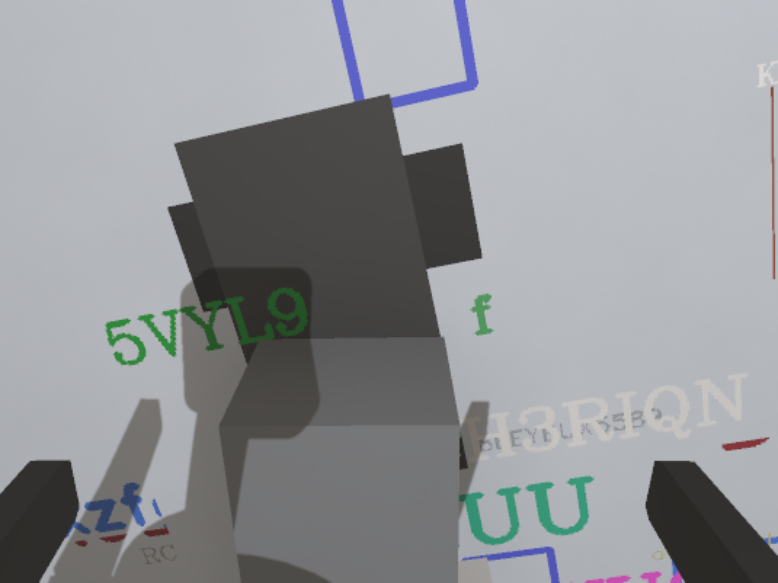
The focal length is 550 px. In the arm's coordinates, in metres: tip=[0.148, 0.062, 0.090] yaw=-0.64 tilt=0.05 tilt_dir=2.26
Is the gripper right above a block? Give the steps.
Block: pixel (345, 463)
Spot straight below the gripper: (377, 288)
Offset right in the picture ≈ -0.006 m
Offset up in the picture ≈ -0.027 m
Picture right, in the arm's axes = (cos(yaw), sin(yaw)) = (cos(-0.64), sin(-0.64)) = (0.802, -0.597)
Picture up, in the arm's axes = (-sin(yaw), cos(yaw)) = (0.597, 0.802)
Move = offset right × picture right + offset up × picture up = -0.006 × (0.802, -0.597) + (-0.027) × (0.597, 0.802) = (-0.021, -0.018) m
Goal = tip + move = (0.148, 0.062) + (-0.021, -0.018) = (0.127, 0.044) m
Distance to move = √((-0.021)² + (-0.018)²) = 0.028 m
Lined up (within 0.02 m)? 0.028 ≥ 0.02, so no
